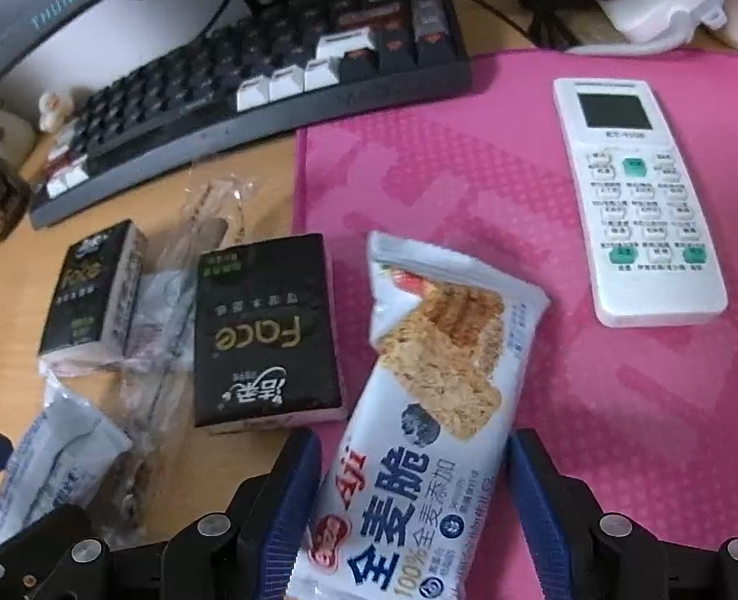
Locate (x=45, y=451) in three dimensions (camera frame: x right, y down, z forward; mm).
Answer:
(-126, 55, 132)

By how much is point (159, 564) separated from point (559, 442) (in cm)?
11.2

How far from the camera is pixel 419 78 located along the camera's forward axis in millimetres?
190

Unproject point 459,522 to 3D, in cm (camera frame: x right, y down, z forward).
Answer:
(2.1, 5.4, 9.9)

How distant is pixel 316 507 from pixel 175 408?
0.09m

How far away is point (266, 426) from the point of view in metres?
0.14

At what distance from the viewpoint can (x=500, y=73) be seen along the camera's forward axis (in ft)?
0.66

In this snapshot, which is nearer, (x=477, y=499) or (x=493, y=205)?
(x=477, y=499)

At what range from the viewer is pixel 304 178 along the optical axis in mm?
200

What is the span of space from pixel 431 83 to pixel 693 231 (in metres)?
0.13

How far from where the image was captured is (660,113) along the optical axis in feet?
0.47

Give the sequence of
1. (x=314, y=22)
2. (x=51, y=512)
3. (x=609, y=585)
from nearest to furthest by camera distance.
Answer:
1. (x=609, y=585)
2. (x=51, y=512)
3. (x=314, y=22)

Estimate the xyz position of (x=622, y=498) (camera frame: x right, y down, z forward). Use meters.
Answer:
(0.074, 0.058, 0.108)

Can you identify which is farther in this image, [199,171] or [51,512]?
[199,171]

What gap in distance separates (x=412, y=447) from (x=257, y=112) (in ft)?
0.59

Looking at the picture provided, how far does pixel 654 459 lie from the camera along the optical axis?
0.11m

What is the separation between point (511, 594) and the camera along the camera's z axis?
10.5 cm

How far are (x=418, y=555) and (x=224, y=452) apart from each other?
0.09 meters

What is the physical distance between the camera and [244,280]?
0.481ft

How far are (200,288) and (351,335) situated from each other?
2.19 inches

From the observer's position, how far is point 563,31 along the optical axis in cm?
22.4

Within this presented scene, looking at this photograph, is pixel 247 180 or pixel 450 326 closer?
pixel 450 326

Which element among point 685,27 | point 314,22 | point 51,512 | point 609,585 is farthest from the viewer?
point 314,22
